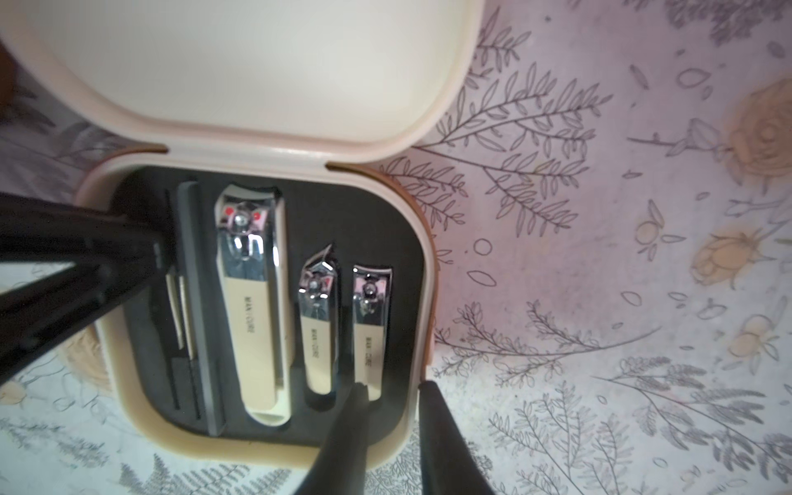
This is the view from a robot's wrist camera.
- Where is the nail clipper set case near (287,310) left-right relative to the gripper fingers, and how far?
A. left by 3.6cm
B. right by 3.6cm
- A
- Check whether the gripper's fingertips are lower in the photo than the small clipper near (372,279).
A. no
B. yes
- B
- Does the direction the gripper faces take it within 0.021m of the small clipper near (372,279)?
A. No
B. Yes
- A
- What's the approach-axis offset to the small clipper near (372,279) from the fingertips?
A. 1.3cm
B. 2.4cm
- A
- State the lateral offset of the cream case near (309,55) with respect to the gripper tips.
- left by 2.0cm
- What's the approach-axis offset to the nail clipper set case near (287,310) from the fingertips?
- 1.1cm
